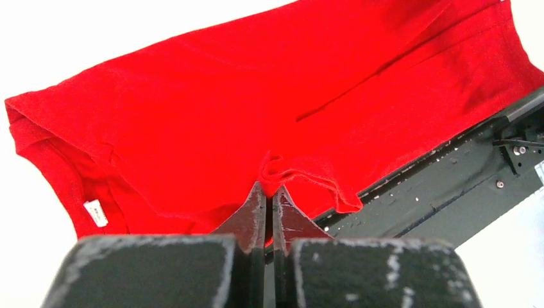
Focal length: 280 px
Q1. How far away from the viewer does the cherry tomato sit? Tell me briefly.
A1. I can't find the cherry tomato in this picture.

